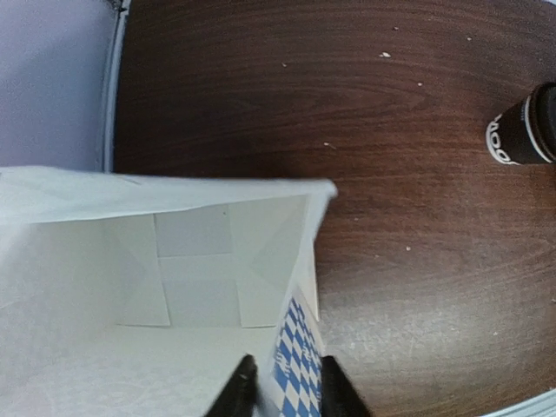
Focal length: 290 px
Q: Say the depth of point (92, 103). [m] Round it. Tell me briefly.
A: Maybe 0.33 metres.
Q: Of point (173, 368) and point (244, 42), which has the smaller depth? Tell me briefly.
A: Point (173, 368) is closer.
Q: In this photo, does point (387, 97) lie less than 0.6 metres from the point the shot was taken from?
A: yes
Q: i need the depth for point (155, 56)
[m] Round it. Tell me briefly.
A: Approximately 0.33 metres.
Q: What's the distance to point (350, 241) from the camera position (m)? Round it. Tell me briefly.
A: Point (350, 241) sits about 0.32 metres away.
Q: Check: point (309, 133) nearer than 0.1 metres to camera?
A: no
